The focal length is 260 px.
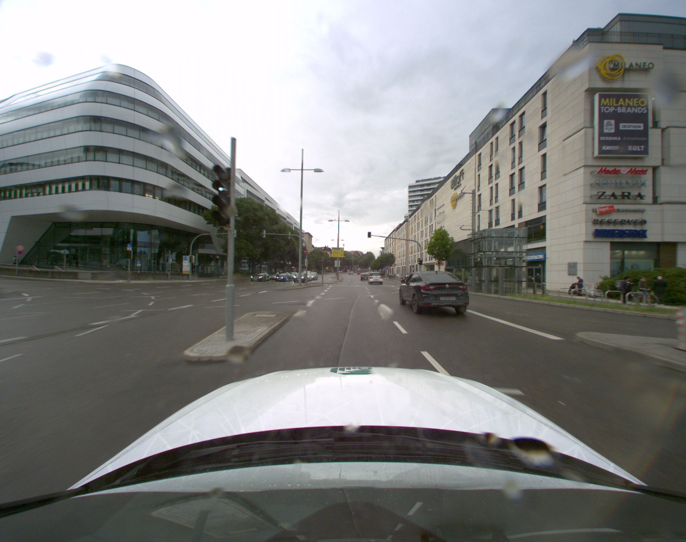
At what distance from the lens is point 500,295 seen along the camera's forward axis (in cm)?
1528

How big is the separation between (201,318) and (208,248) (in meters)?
51.4

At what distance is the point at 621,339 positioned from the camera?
5.26 metres

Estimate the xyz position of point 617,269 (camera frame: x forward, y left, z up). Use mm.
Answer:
(22276, -23416, 24)

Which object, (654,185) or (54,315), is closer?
(54,315)

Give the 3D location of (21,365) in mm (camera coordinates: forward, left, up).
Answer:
(4699, 5982, -1732)

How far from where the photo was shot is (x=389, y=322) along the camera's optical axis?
8.00 meters

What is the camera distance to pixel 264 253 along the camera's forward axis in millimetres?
62014

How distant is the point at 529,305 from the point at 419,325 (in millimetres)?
7310

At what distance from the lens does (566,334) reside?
20.5 ft

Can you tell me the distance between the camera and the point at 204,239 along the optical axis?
2326 inches

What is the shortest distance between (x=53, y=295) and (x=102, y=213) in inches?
1085

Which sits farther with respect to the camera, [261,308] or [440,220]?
[440,220]

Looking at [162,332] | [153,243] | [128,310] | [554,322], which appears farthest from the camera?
[153,243]

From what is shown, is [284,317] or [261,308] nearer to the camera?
[284,317]

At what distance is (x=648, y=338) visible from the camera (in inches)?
212

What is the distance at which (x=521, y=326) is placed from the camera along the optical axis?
23.8 feet

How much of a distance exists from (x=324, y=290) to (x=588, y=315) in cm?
1612

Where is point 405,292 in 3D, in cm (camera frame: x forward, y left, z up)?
(1115, -251, -99)

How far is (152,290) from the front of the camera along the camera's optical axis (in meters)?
19.8

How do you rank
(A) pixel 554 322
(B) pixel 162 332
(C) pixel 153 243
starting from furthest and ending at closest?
(C) pixel 153 243
(A) pixel 554 322
(B) pixel 162 332

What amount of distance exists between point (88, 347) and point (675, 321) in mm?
11526

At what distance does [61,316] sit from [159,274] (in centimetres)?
2601
